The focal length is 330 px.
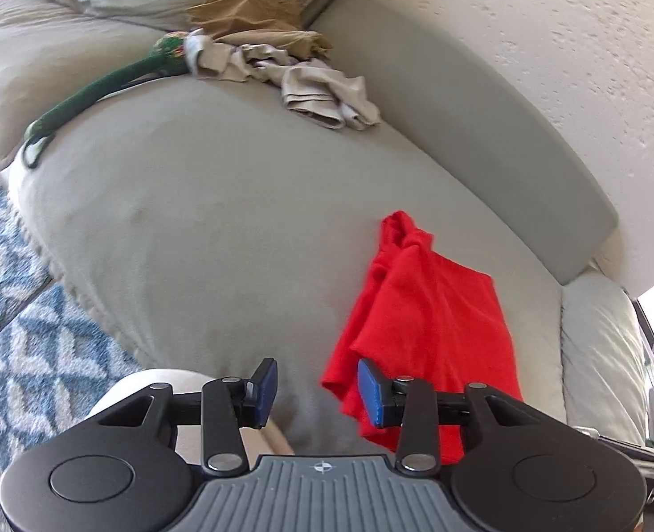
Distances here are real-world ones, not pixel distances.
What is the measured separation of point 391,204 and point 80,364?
1.851 ft

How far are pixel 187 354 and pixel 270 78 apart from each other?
0.465 meters

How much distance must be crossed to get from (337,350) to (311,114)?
394 millimetres

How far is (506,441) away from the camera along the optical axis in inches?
2.33

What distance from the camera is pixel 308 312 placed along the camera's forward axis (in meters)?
0.250

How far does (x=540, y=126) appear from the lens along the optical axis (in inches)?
23.17

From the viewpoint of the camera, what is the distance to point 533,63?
1.930 feet

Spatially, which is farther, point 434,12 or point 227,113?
point 434,12

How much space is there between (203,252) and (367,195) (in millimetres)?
248

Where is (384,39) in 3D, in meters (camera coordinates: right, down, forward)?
(0.130, -0.518, 0.615)

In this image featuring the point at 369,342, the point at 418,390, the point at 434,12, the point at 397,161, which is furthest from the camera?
the point at 434,12

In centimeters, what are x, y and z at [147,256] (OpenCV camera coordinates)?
(-13.2, -0.9, 21.8)

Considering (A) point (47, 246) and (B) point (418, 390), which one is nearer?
(B) point (418, 390)

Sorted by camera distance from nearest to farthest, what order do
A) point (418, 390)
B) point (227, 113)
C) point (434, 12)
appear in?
point (418, 390) < point (227, 113) < point (434, 12)

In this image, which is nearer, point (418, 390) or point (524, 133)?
point (418, 390)

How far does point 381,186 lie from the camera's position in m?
0.456

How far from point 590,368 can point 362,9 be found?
908 mm

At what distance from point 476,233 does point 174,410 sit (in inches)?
22.12

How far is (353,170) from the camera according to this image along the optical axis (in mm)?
443

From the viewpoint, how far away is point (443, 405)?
0.089m

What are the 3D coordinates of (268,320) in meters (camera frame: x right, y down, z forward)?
(-0.042, 0.039, 0.232)

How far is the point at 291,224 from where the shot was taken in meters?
0.303

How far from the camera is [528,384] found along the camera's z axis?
371 mm
